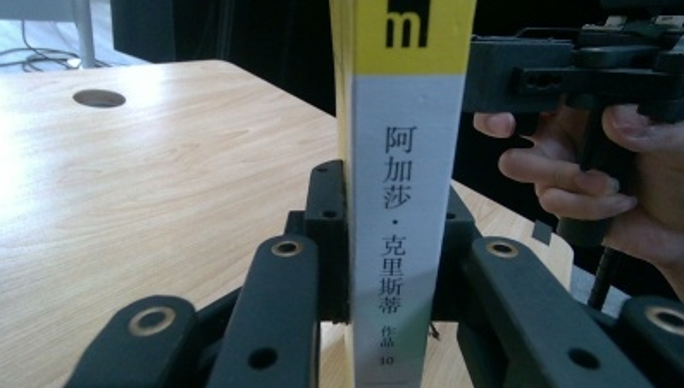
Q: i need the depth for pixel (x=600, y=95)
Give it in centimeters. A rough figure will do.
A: ~13 centimeters.
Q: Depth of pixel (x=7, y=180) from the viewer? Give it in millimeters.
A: ~284 millimeters.
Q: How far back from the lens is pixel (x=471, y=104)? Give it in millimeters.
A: ~130 millimeters.
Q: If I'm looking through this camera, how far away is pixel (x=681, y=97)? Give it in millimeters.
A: ~128 millimeters.
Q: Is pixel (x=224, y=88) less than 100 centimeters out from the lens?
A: Yes.
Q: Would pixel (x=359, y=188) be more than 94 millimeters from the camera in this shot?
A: No.
